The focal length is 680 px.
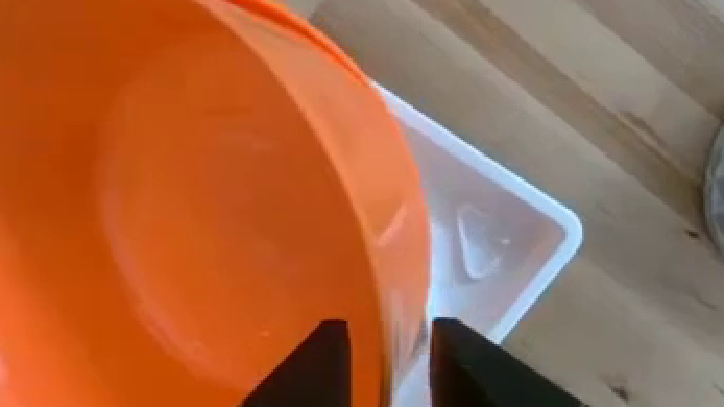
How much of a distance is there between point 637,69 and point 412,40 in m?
0.105

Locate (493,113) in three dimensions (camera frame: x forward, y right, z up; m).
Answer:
(0.332, 0.062, 0.043)

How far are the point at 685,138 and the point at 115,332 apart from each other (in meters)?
0.275

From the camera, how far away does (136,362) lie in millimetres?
171

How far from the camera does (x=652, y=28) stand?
0.320 meters

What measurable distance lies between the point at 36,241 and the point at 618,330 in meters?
0.288

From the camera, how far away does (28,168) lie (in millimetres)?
162

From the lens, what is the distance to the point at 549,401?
0.076 m

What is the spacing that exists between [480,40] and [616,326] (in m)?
0.160

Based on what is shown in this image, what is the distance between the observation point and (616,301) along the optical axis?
350mm

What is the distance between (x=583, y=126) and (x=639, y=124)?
26mm

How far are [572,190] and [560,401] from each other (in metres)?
0.277

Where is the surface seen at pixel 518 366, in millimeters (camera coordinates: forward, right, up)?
(86, 20, -21)

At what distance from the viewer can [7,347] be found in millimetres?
158

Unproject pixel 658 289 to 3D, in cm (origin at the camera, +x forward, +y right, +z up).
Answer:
(34.7, 14.8, -4.3)

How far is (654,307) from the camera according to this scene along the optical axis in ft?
1.146

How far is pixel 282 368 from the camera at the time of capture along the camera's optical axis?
0.276ft

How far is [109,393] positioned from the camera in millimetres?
166
